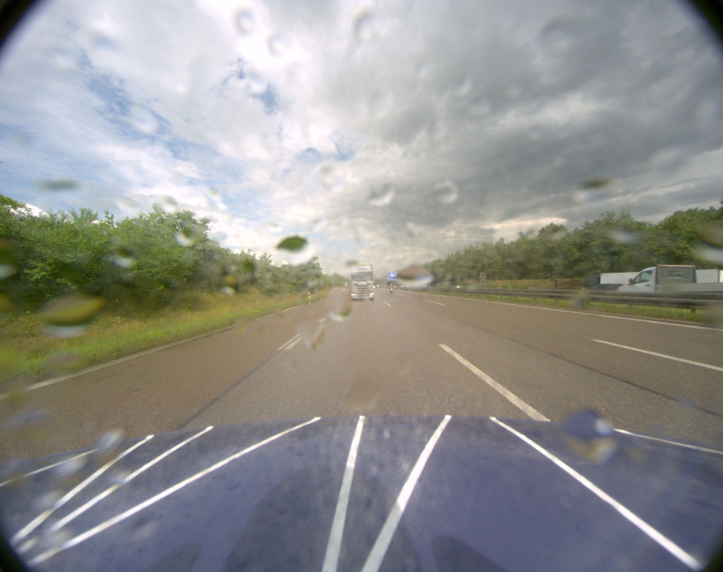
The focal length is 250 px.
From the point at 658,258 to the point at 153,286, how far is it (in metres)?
67.4

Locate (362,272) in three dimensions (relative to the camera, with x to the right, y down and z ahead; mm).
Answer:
(-43, -1671, 26403)

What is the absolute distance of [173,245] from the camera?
16.7m

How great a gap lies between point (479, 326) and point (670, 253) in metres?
57.4

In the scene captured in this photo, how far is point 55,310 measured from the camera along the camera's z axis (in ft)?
35.8

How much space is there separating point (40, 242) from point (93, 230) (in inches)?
68.8

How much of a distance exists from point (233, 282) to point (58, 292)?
15557mm

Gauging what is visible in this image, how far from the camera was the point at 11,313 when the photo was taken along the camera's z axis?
959 cm

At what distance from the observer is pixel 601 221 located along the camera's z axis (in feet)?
239

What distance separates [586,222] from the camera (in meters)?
74.5

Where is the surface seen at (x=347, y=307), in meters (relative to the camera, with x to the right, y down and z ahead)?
(-1.18, 1.43, 20.04)

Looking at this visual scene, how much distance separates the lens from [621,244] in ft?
159

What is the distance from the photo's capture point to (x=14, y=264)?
36.0 ft

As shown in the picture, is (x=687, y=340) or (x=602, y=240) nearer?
(x=687, y=340)

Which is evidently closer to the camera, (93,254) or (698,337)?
(698,337)

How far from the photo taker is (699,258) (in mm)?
38373

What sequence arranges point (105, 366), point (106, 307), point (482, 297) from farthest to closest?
point (482, 297) → point (106, 307) → point (105, 366)

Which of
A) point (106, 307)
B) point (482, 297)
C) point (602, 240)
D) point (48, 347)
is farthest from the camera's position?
point (602, 240)

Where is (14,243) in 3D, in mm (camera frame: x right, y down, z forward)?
(-14968, -1953, 10892)

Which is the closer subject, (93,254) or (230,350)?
(230,350)

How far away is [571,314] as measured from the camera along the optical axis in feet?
38.8

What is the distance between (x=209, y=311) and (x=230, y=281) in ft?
25.8

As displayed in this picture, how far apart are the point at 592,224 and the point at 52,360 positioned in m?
101
